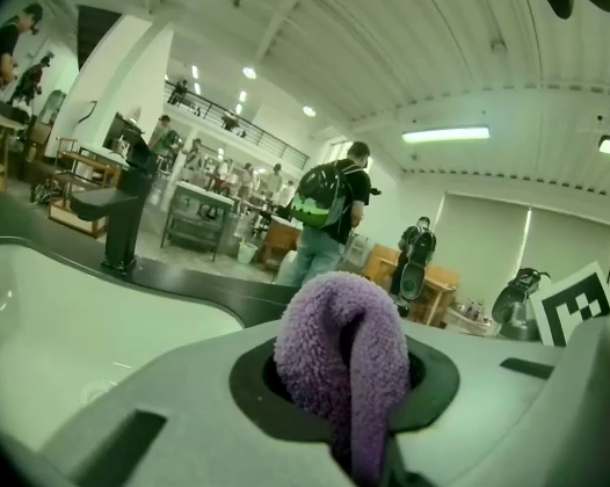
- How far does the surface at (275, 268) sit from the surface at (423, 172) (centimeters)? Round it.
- 385cm
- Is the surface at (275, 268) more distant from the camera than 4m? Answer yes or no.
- no
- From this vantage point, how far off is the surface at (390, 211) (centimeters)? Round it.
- 394cm
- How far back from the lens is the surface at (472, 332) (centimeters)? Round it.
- 193cm
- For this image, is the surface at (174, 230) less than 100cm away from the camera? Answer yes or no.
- no
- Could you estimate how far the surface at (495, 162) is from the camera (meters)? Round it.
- 1.69m
